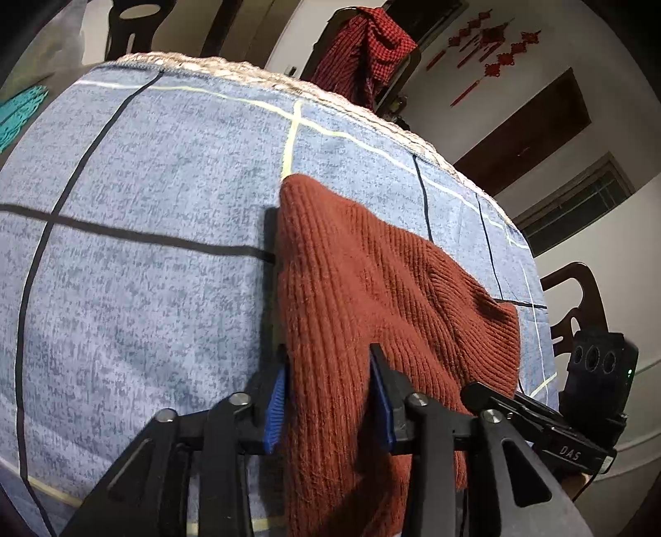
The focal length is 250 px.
distance camera to the spot at pixel (498, 181) (inches): 82.1
the spot at pixel (288, 469) ↔ the spot at pixel (498, 181) distance (inches): 116.4
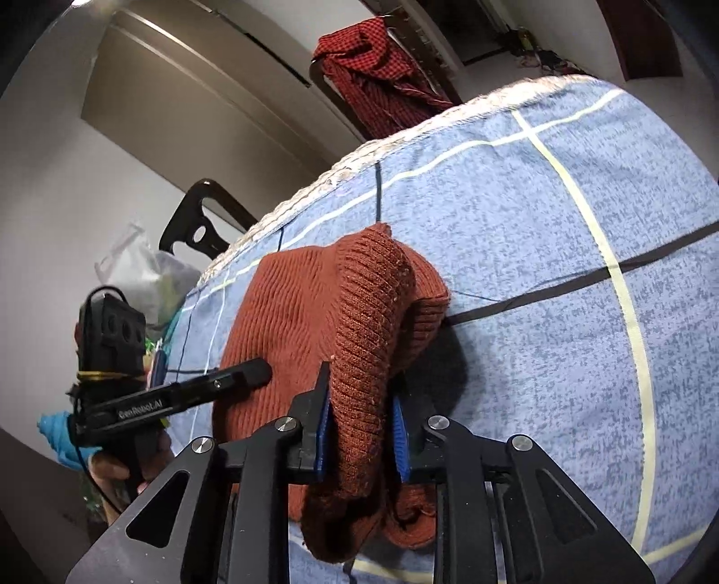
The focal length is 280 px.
distance camera to the spot at pixel (195, 116) (inches): 26.7
the spot at pixel (368, 179) ↔ the spot at pixel (570, 373) distance (inches): 9.9
